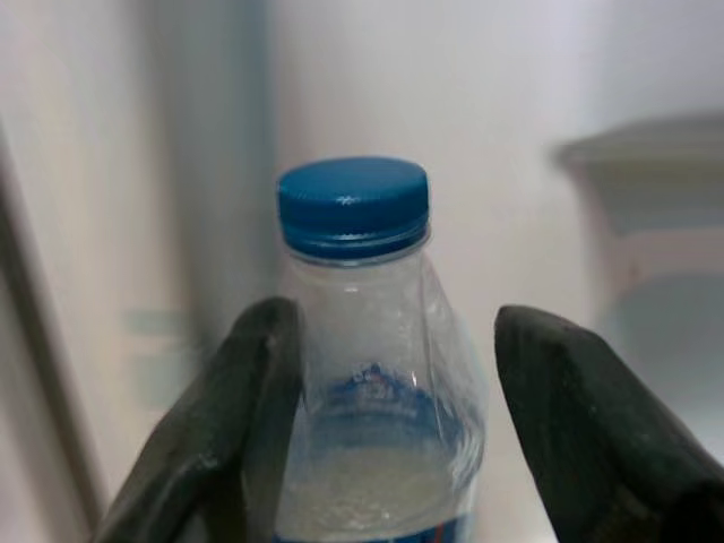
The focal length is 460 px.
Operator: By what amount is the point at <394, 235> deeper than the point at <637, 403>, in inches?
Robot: 1.0
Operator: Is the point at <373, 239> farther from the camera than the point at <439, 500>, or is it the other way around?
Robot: point at <439, 500>
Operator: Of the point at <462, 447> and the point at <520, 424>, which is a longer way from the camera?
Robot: point at <462, 447>
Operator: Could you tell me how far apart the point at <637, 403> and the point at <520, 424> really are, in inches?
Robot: 1.1
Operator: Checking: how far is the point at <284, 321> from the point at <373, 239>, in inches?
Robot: 0.9
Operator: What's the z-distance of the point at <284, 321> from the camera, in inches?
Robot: 3.2
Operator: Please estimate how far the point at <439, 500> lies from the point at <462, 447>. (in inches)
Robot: 0.5
